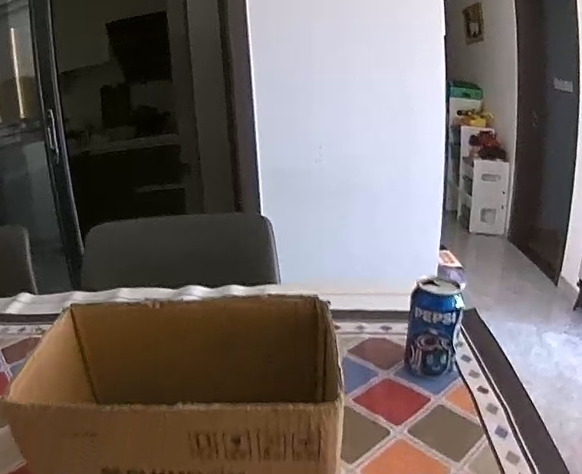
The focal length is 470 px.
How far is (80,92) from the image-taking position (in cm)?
343.7

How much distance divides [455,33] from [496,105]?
46.32 inches

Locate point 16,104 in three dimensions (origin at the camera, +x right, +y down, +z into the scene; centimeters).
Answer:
(-102.7, -57.7, 157.8)

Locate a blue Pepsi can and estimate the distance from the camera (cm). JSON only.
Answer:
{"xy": [432, 324], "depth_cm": 50.5}

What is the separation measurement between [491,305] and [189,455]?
7.920 feet

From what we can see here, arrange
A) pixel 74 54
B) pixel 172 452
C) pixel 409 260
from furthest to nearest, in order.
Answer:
pixel 74 54 > pixel 409 260 > pixel 172 452

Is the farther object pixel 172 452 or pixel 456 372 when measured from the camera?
pixel 456 372

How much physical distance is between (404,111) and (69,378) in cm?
131.0

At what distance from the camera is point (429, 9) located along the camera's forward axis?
1336 millimetres

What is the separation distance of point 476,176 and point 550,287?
1130 mm

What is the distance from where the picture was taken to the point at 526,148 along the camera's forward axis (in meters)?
3.228

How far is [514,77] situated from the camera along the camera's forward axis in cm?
316.2

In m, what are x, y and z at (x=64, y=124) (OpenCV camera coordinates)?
(-0.817, -0.456, 1.593)

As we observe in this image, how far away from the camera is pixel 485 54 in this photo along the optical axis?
3.644m

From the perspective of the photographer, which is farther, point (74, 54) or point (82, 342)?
point (74, 54)

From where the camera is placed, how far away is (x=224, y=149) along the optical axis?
163.3 cm

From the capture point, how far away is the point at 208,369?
0.414 metres

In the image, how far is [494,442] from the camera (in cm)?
41.7
